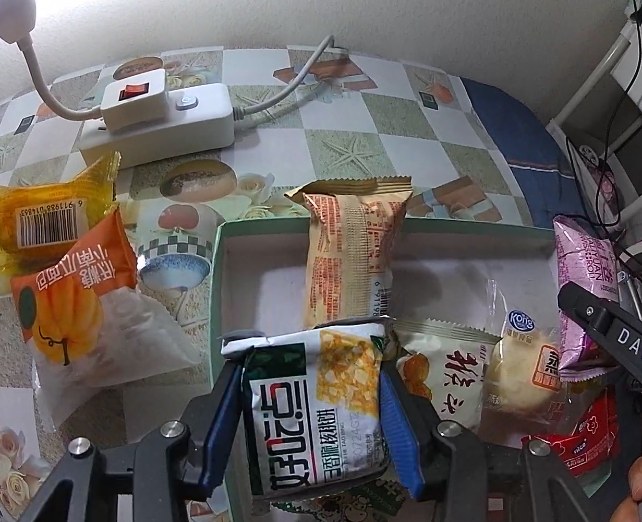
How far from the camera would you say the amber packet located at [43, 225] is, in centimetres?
The camera is 12.9 cm from the amber packet located at [43, 225].
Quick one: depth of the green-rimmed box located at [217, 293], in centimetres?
That's 14.8 cm.
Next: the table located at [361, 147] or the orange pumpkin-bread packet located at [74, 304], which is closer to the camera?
the orange pumpkin-bread packet
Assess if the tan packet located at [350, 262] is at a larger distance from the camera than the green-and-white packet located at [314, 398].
Yes
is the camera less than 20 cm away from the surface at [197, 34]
No
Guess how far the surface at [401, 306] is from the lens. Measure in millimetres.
Roughly 191 mm.
